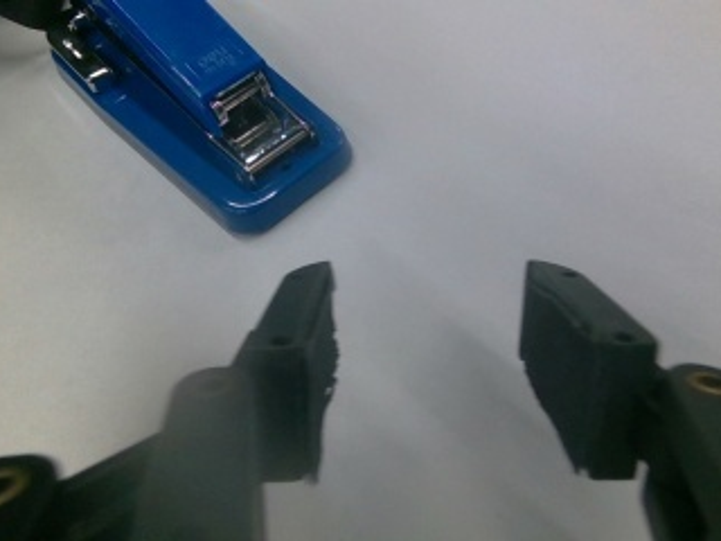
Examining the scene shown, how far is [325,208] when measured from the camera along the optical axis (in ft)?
0.517

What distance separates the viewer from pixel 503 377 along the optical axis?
126mm

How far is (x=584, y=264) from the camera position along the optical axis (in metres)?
0.139

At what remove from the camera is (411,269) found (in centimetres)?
14.4

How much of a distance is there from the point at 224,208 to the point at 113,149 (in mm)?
61

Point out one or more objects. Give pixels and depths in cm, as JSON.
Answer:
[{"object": "stapler", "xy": [203, 107], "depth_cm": 14.1}]

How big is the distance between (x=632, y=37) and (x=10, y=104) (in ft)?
0.804

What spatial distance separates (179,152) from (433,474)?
0.124m

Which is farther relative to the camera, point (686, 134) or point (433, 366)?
point (686, 134)

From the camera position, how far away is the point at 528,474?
11.4 cm

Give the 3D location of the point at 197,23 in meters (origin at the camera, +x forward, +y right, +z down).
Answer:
(0.144, -0.047, -0.072)

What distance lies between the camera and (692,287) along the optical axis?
0.434ft

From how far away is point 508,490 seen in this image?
0.113 metres

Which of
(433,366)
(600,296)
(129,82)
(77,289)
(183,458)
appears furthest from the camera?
(129,82)

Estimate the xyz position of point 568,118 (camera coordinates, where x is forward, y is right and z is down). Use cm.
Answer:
(16.7, 7.3, -5.3)

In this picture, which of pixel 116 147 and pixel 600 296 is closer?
pixel 600 296

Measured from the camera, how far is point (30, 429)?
0.434 feet

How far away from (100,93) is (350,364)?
0.136m
